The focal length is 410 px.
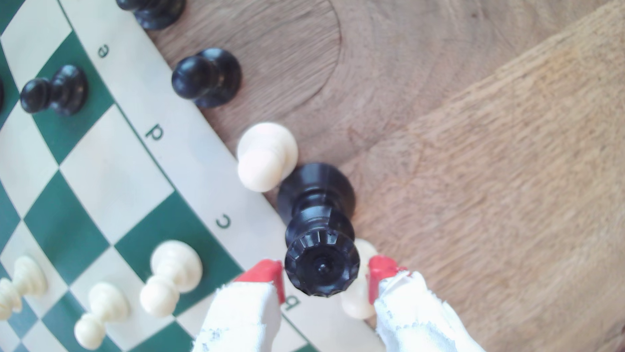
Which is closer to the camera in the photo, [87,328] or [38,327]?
[87,328]

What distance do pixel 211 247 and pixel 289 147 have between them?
4.4 cm

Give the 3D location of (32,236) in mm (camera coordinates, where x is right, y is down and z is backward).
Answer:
(-122, 25, -133)

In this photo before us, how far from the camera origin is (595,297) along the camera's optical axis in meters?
0.148

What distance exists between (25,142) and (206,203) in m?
0.086

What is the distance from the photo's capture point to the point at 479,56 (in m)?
0.123

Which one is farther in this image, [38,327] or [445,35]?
[38,327]

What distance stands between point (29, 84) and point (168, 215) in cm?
7.1

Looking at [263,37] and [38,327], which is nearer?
[263,37]

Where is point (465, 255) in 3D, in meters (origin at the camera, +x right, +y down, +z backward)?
(0.055, 0.029, -0.139)

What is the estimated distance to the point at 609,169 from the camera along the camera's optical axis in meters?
0.133

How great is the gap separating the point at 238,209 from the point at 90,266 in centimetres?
6.9

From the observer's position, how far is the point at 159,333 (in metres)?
0.143

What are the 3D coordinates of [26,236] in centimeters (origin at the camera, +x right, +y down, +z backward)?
(-12.7, 2.6, -13.3)

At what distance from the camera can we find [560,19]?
0.119 metres

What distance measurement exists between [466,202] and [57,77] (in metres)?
0.152

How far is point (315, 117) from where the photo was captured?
0.127 metres

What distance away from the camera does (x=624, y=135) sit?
130 mm

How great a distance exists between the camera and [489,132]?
5.07 inches

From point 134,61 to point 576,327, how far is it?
22.5 cm

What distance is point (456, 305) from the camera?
0.473 feet
